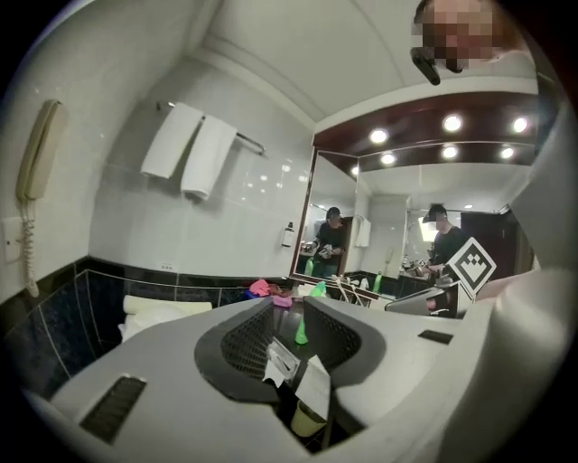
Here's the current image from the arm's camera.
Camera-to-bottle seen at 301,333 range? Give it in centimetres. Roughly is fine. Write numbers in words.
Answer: Forty-three centimetres.
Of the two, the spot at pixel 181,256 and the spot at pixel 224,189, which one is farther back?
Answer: The spot at pixel 224,189.
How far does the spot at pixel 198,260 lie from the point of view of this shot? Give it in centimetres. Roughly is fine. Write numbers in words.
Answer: Fifty-nine centimetres.
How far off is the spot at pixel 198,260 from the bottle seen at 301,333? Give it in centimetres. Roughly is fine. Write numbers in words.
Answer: Fifty-six centimetres.
